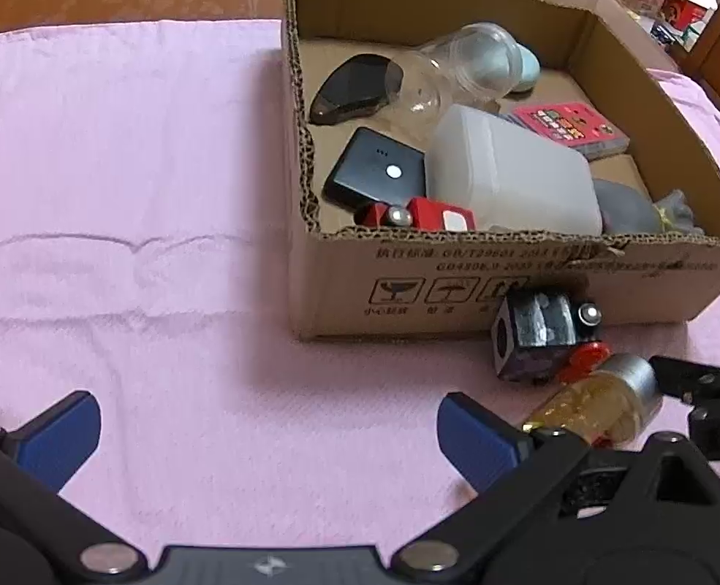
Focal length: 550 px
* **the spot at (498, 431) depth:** 11.3 cm
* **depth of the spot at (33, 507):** 6.4 cm
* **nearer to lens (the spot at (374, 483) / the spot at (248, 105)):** the spot at (374, 483)
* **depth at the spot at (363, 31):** 36.6 cm
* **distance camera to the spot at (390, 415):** 23.2 cm
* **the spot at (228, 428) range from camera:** 21.4 cm
